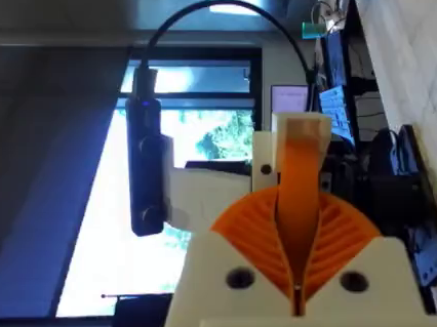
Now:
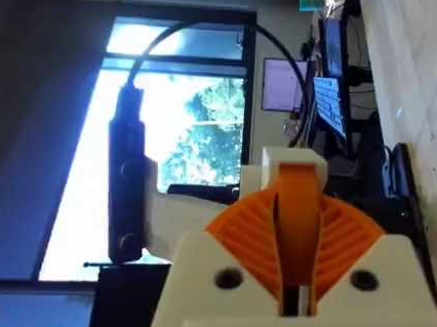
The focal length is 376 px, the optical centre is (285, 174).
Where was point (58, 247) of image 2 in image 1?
[75, 282]
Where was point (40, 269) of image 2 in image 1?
[57, 305]
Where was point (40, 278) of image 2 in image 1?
[57, 315]
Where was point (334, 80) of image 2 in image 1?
[339, 88]
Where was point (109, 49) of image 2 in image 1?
[123, 90]
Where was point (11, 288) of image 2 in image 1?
[29, 326]
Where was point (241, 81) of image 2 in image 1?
[250, 115]
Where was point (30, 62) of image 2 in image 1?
[48, 105]
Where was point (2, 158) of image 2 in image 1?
[21, 197]
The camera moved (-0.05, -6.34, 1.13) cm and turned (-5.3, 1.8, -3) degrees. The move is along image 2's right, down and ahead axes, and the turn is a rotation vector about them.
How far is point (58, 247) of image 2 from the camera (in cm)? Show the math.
Match in image 1: (75, 282)
Lens distortion: small
With the camera's turn undone = (75, 282) rotated by (5.3, -1.8, 3) degrees = (59, 236)
Disparity in y = 236 - 247 = -11 px
Pixels from centre = 236 - 174 = 62 px
Depth = (focal length * move down - pixels from centre * move ahead) / disparity = (376 * (-6.34) - 62 * 1.13) / (-11) = (-2383.84 - 70.06) / (-11) = -2453.9 / (-11) = 223.1 cm
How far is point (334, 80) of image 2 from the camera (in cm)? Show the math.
Match in image 1: (339, 88)
Lens distortion: small
With the camera's turn undone = (339, 88) rotated by (5.3, -1.8, 3) degrees = (334, 54)
Disparity in y = 54 - 80 = -26 px
Pixels from centre = 54 - 174 = -120 px
Depth = (focal length * move down - pixels from centre * move ahead) / disparity = (376 * (-6.34) - (-120) * 1.13) / (-26) = (-2383.84 - (-135.6)) / (-26) = -2248.24 / (-26) = 86.5 cm
